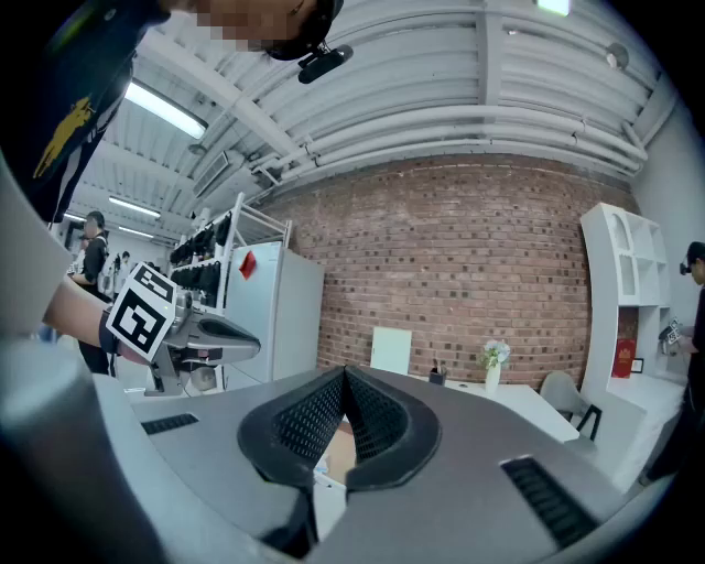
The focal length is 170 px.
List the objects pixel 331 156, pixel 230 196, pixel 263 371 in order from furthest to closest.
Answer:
pixel 230 196 → pixel 331 156 → pixel 263 371

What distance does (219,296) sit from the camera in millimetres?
1013

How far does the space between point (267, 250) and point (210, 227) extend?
98.3 centimetres

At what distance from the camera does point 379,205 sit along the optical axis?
132.7 centimetres

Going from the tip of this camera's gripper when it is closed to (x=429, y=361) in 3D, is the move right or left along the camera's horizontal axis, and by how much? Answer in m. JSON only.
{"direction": "right", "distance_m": 0.518}

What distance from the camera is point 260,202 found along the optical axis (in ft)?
7.17

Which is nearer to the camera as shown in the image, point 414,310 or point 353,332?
point 414,310

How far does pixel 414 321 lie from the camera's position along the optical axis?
1065mm

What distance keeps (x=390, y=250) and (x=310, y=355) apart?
1014 mm

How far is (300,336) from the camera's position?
3.578 feet

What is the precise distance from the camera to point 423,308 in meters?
1.05

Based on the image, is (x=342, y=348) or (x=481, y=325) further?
(x=342, y=348)

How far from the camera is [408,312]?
1.10 meters

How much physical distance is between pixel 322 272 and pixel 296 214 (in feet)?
2.98

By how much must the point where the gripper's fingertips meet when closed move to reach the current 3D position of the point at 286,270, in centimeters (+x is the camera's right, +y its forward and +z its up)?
(-38.0, 84.8, 10.9)

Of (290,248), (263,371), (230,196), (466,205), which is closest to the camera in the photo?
(263,371)

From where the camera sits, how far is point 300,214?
1.75 meters

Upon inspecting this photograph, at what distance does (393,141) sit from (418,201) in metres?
0.54

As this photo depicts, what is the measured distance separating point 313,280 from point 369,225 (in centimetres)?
64.2

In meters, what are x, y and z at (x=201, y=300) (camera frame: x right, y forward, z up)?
(-1.341, 1.176, -0.181)

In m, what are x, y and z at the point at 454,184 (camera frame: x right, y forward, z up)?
(0.799, 1.068, 0.743)

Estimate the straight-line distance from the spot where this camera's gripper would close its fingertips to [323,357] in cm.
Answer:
138.5

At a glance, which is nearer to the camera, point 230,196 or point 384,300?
point 384,300

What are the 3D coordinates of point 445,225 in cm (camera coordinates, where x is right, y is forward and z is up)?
(67.2, 106.6, 39.1)

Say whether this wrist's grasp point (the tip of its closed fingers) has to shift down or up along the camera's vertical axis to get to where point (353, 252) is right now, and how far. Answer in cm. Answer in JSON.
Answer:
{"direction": "up", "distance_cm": 27.8}

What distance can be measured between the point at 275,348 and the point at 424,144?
182.9 cm

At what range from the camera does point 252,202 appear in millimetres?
2130
